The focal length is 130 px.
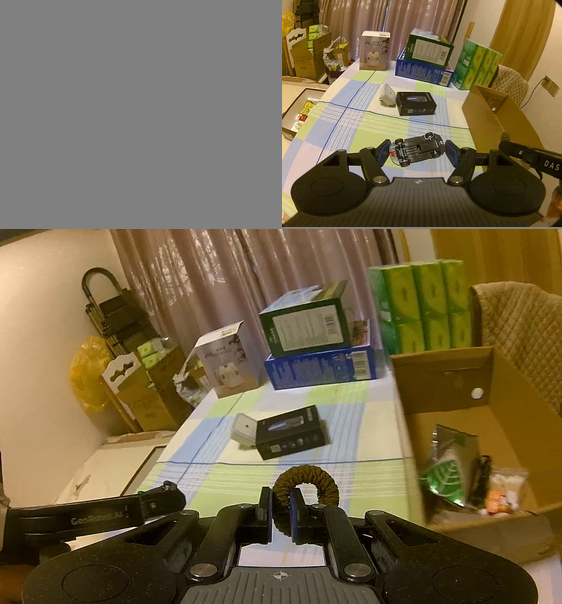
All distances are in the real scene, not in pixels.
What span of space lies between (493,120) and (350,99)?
1.551 feet

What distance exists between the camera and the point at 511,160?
0.227 feet

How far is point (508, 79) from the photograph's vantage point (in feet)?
2.43

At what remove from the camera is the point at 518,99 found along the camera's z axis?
824 millimetres

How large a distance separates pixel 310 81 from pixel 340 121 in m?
0.88

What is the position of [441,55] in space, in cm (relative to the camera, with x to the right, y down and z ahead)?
(10.1, -25.0, 54.1)

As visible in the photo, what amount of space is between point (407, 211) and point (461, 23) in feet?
5.06

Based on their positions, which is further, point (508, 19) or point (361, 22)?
point (361, 22)

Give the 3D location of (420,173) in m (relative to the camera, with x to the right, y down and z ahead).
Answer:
(0.006, 0.155, 0.296)

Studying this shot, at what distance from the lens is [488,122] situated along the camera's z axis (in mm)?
349

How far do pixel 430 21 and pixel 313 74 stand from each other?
1324 millimetres

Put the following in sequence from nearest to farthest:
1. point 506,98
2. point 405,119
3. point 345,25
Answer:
point 405,119
point 506,98
point 345,25

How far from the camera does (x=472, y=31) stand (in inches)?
34.47

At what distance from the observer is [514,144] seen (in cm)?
14.6

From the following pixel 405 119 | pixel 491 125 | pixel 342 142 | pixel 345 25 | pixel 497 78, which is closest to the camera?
pixel 342 142

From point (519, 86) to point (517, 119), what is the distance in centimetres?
54.0

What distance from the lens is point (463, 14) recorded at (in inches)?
42.71

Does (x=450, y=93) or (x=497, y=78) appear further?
(x=497, y=78)

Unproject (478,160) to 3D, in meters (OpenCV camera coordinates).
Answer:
(0.045, 0.038, 0.087)

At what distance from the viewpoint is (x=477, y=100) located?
42.5 cm

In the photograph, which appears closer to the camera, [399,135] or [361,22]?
[399,135]

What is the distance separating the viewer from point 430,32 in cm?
65.1

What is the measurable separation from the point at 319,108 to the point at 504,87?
1.05 meters
